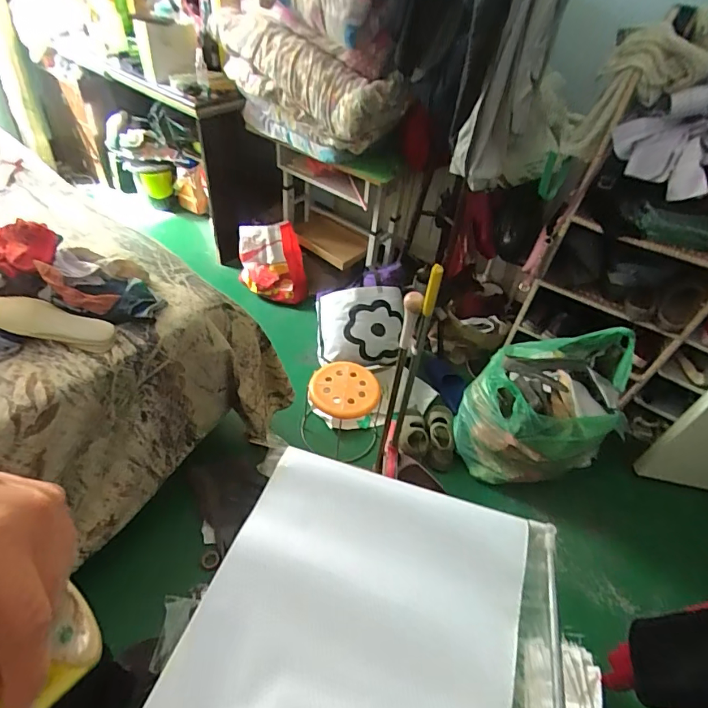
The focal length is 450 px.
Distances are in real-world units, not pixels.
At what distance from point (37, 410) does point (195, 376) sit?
37.2cm

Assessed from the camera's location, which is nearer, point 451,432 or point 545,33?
point 545,33

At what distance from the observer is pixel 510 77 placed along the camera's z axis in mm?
1163

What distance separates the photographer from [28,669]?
0.650 feet

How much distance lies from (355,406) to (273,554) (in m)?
1.023

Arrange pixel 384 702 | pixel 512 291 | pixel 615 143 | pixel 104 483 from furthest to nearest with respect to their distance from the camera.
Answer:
pixel 512 291
pixel 615 143
pixel 104 483
pixel 384 702

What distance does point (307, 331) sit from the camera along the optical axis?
2.041m

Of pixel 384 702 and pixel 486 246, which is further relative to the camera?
pixel 486 246

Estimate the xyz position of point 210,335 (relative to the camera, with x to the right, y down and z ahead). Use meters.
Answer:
(-0.354, -0.047, 1.096)

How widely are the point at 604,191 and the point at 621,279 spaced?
30.4 cm

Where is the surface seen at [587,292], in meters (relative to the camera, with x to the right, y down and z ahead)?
(0.820, -0.218, 1.568)

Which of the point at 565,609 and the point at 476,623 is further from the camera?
the point at 565,609

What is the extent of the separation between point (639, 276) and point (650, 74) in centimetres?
57.8

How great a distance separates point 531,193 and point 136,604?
1.741m

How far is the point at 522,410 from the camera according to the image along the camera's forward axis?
1.291m

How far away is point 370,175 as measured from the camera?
1.652m

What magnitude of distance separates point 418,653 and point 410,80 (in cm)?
148.6

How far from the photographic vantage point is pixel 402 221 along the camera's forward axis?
2016 millimetres

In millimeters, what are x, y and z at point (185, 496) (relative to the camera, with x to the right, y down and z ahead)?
(-531, 449, 1403)

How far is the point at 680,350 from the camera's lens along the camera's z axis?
1574 mm

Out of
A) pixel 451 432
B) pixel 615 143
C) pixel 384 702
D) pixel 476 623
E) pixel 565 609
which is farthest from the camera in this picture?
pixel 451 432

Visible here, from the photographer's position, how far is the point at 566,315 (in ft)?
5.436

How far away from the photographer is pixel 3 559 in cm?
19.9
